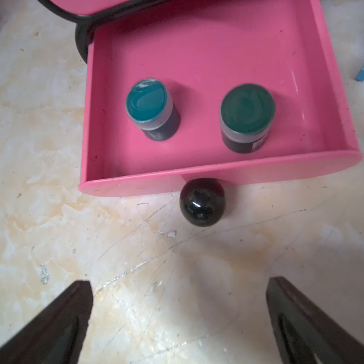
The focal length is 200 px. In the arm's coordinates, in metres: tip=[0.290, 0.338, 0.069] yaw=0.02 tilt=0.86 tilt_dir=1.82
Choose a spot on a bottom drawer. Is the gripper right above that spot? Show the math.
Bottom drawer: at (261, 171)
Where the gripper would land: (197, 285)
Error right in the image ~ 0.047 m
Error up in the image ~ 0.063 m
Image right, in the arm's axes = (cos(yaw), sin(yaw)) = (cos(0.02), sin(0.02)) = (1.000, 0.020)
Image up, in the arm's axes = (-sin(yaw), cos(yaw)) = (-0.020, 1.000)
Move = error right * image right + error up * image up = 0.047 * (1.000, 0.020) + 0.063 * (-0.020, 1.000) = (0.046, 0.064) m
Goal = tip + move = (0.290, 0.338) + (0.046, 0.064) = (0.336, 0.402) m
Distance to move = sqrt(0.046**2 + 0.064**2) = 0.079 m
Lined up (within 0.02 m)? 0.079 >= 0.02, so no
